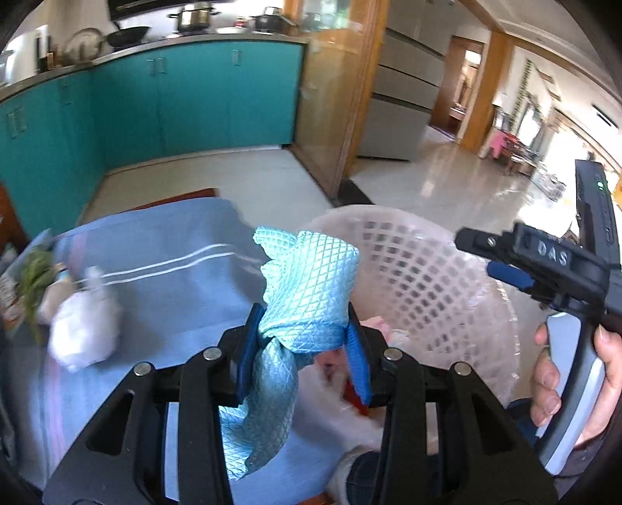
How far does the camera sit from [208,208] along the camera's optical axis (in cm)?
29.5

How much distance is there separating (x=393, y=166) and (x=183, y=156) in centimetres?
149.8

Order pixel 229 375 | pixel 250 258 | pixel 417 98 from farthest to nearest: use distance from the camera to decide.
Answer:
pixel 417 98 → pixel 250 258 → pixel 229 375

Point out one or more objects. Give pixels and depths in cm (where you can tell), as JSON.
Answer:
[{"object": "blue tablecloth", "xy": [163, 280], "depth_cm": 22.0}, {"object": "pale pink basket", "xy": [427, 272]}, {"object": "light blue cloth", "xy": [306, 287], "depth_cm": 10.4}, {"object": "white bag", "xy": [83, 326]}]

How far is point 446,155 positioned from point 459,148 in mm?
1009

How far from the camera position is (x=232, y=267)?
23.5 cm

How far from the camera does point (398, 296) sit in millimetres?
342

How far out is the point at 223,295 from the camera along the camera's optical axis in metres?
0.21

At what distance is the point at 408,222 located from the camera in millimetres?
292

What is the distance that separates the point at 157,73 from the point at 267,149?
35.57 inches

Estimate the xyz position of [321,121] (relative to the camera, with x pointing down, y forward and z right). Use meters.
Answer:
(-0.667, 1.102, 0.104)

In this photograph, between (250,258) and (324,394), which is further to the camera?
(250,258)

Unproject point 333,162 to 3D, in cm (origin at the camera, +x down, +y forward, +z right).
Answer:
(-41.7, 108.2, 15.6)

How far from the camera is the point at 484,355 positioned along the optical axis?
0.19 m

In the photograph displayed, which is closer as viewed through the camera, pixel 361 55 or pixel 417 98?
pixel 361 55

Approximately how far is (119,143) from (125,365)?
4.848ft

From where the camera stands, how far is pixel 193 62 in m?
0.89

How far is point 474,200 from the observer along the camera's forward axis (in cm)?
159.9
